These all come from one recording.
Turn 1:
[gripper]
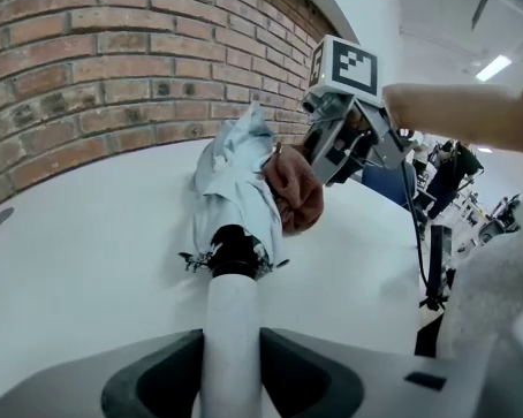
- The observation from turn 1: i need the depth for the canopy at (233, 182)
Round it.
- ~13 cm.
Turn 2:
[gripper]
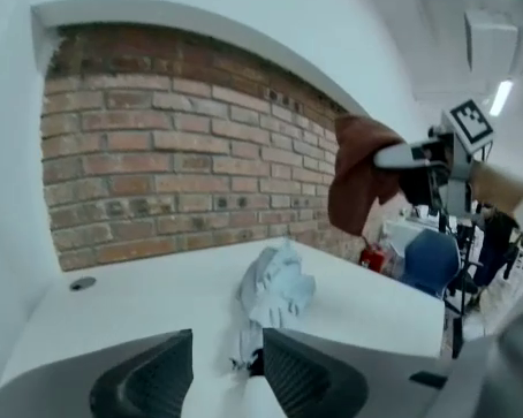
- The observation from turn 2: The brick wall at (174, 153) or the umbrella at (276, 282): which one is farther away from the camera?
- The brick wall.
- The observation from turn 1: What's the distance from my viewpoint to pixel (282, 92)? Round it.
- ~77 cm.
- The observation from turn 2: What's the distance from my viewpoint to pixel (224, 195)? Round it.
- ~58 cm.
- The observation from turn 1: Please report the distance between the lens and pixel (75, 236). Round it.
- ~13 cm.
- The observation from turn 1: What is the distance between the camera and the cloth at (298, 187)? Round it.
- ~18 cm.
